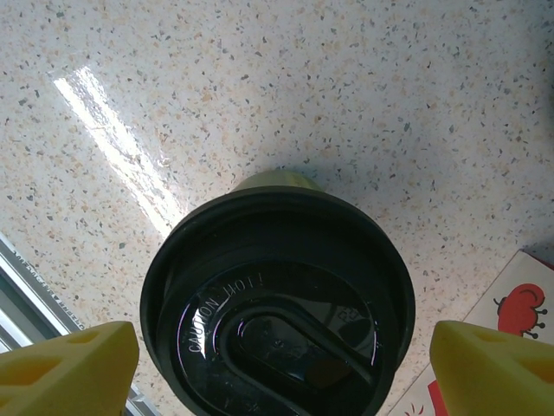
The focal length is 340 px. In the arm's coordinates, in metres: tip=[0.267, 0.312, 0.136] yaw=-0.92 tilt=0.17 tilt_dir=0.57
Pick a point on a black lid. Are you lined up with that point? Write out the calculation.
Black lid: pixel (278, 308)
Spot straight below the gripper: (283, 328)
Offset right in the picture: about -0.001 m
Offset up in the picture: about 0.007 m
Picture right, in the arm's axes = (cos(yaw), sin(yaw)) = (cos(-0.92), sin(-0.92)) = (0.606, -0.796)
Picture up, in the arm's axes = (-sin(yaw), cos(yaw)) = (0.796, 0.606)
Move = offset right * picture right + offset up * picture up = -0.001 * (0.606, -0.796) + 0.007 * (0.796, 0.606) = (0.005, 0.005) m
Target = tip + move = (0.267, 0.312) + (0.005, 0.005) = (0.272, 0.317) m
Length of the move = sqrt(0.005^2 + 0.005^2) = 0.007 m
Lined up (within 0.02 m)? 0.007 < 0.02, so yes
